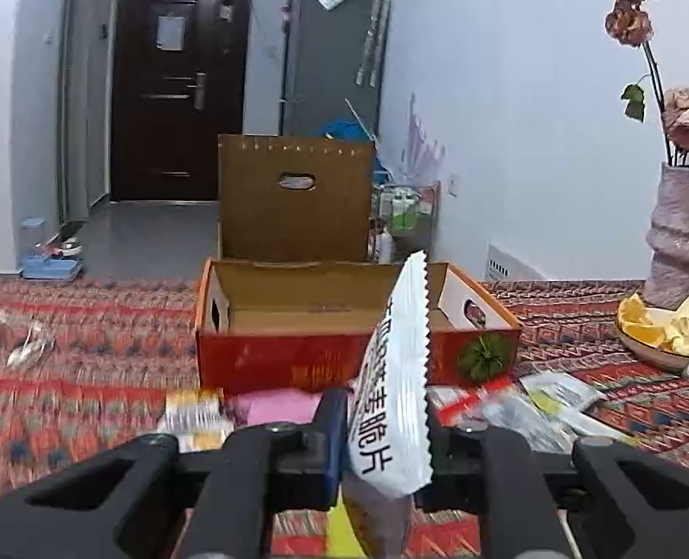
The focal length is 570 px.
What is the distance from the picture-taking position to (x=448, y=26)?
7.122 feet

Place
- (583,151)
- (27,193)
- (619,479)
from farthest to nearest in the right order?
(27,193), (583,151), (619,479)

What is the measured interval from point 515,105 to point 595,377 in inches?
49.24

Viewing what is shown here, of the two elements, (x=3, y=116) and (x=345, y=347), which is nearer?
(x=345, y=347)

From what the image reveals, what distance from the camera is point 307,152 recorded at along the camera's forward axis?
4.638 feet

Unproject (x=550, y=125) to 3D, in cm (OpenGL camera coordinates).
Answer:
(56.7, 42.5, -146.5)

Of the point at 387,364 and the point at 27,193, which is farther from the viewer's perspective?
the point at 27,193

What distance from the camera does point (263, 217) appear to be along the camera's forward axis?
4.579ft

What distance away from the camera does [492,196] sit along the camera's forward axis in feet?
6.03

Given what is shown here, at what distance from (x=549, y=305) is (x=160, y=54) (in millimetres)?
4524

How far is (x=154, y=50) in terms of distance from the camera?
4.42 m

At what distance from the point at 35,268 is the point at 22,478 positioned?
2687 millimetres

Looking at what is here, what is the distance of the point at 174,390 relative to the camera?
0.54m

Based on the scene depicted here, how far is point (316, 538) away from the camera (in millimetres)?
365

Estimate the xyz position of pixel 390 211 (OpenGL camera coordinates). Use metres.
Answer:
(0.181, 0.268, -2.226)

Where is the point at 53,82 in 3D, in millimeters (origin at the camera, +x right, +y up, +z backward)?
(-1821, 1198, -3052)

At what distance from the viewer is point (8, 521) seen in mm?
62

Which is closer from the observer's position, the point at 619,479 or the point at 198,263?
the point at 619,479

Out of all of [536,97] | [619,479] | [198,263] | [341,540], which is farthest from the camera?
[198,263]

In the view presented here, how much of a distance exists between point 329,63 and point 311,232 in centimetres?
198.9

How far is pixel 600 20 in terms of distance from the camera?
3.894ft

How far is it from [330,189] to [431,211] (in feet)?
3.23

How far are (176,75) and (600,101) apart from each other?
4.12m
